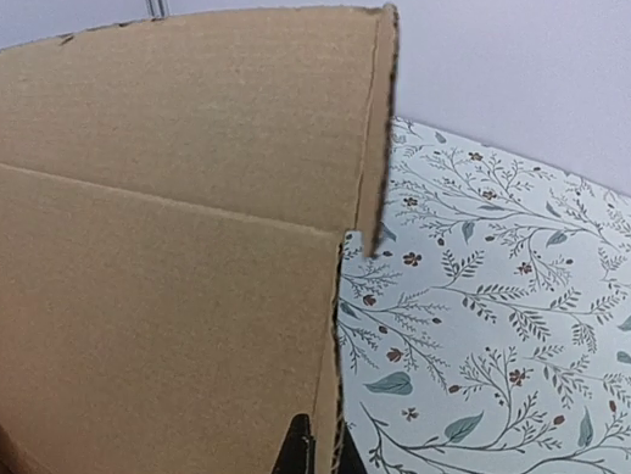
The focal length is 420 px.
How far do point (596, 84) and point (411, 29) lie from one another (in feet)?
0.777

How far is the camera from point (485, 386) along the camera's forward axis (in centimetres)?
27.5

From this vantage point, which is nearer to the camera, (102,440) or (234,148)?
(234,148)

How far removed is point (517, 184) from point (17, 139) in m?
0.465

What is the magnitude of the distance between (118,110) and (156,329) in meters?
0.075

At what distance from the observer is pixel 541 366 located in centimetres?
28.0

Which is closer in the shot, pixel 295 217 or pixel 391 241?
pixel 295 217

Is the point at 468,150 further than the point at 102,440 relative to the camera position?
Yes

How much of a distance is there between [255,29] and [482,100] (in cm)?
44.9

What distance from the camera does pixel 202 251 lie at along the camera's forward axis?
0.120m

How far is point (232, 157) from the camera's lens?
4.36 inches

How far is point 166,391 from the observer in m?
0.137

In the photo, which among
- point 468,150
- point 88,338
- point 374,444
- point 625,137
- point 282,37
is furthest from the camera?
point 468,150

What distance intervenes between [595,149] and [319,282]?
461mm

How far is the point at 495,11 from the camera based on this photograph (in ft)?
1.277

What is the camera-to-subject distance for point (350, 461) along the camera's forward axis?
0.247 ft

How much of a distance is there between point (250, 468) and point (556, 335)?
0.276 metres

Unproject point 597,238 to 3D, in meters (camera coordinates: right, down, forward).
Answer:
(0.295, 0.005, 0.367)

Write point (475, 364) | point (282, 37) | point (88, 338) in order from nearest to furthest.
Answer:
point (282, 37)
point (88, 338)
point (475, 364)

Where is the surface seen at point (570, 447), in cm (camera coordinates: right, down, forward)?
(17.9, 15.1, 23.0)

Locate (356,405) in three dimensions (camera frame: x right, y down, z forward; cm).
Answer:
(2.9, 11.9, 27.7)

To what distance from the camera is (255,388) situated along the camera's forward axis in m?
0.122

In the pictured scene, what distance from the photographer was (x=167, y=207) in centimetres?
12.2
